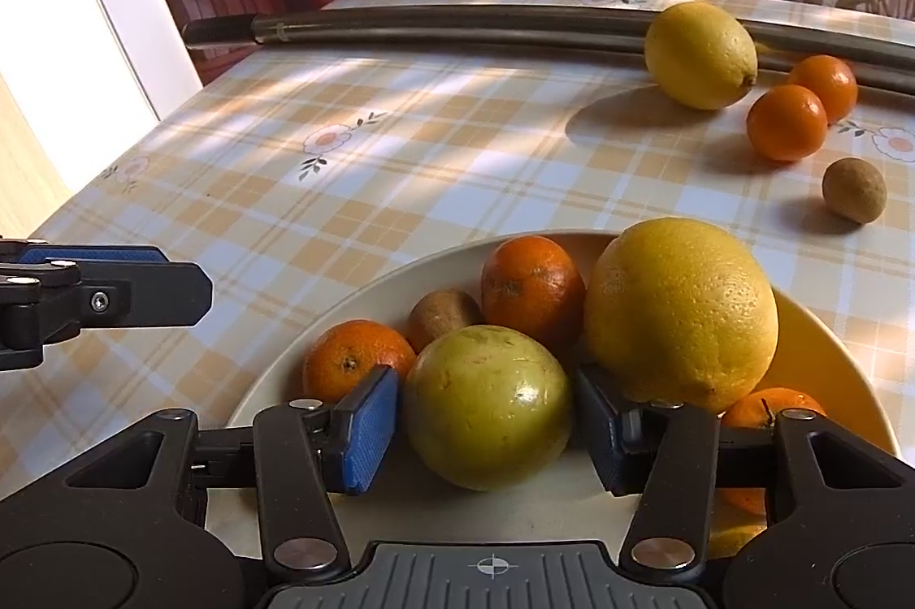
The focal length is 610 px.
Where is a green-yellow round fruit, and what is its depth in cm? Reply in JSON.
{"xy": [488, 397], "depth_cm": 12.6}
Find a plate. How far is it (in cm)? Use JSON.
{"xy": [407, 503], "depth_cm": 17.3}
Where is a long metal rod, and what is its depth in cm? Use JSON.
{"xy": [881, 63], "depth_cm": 27.5}
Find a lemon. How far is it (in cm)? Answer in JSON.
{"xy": [700, 56], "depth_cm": 27.6}
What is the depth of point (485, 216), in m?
0.28
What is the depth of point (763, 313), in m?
0.15
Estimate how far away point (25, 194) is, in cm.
91.4
